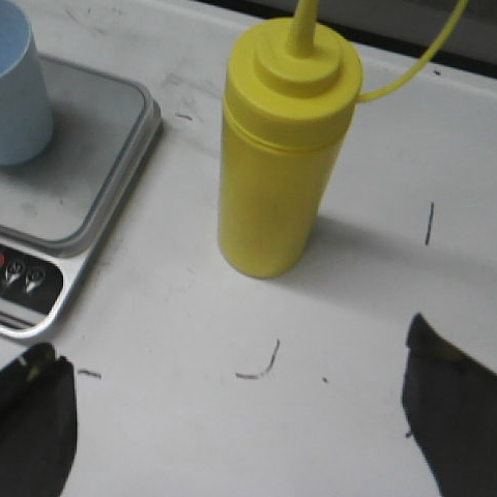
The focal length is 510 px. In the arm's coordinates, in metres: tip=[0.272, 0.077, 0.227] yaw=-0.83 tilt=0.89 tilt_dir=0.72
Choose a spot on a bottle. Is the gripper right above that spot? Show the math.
Bottle: at (294, 72)
Where the gripper would land: (230, 476)
Gap right in the picture ≈ 0.027 m
Gap up in the picture ≈ 0.136 m
Picture right, in the arm's axes = (cos(yaw), sin(yaw)) = (cos(-0.83), sin(-0.83)) = (0.675, -0.738)
Picture up, in the arm's axes = (-sin(yaw), cos(yaw)) = (0.738, 0.675)
Move = gap right · picture right + gap up · picture up = 0.027 · (0.675, -0.738) + 0.136 · (0.738, 0.675) = (0.119, 0.072) m
Target = tip + move = (0.272, 0.077) + (0.119, 0.072) = (0.391, 0.149) m
Length of the move = √(0.119² + 0.072²) = 0.139 m
Lined up (within 0.02 m)? 0.139 ≥ 0.02, so no
